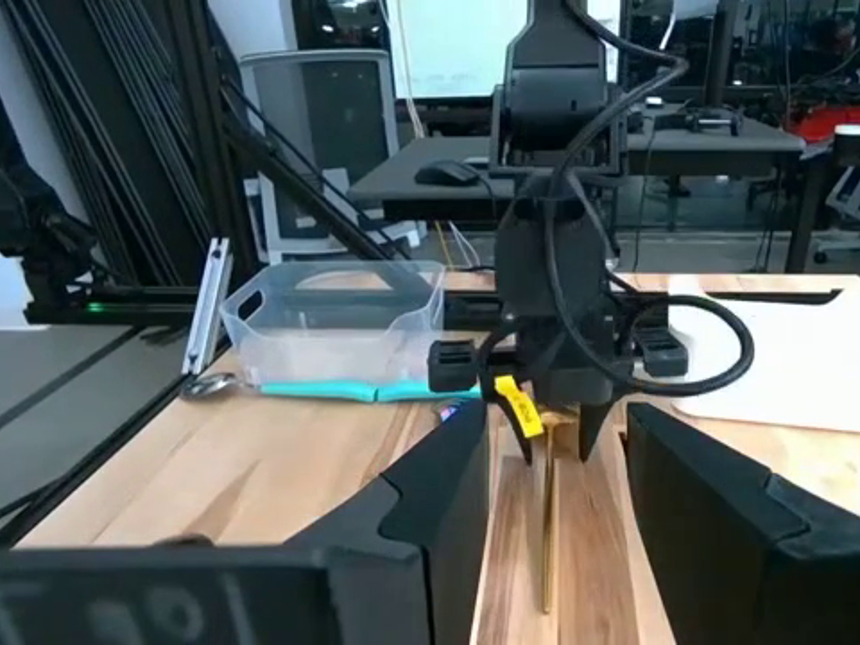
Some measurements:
Q1. How far away is the gold handle located at 549,536 from the hand's fingertips?
A1. It measures 11.5 inches.

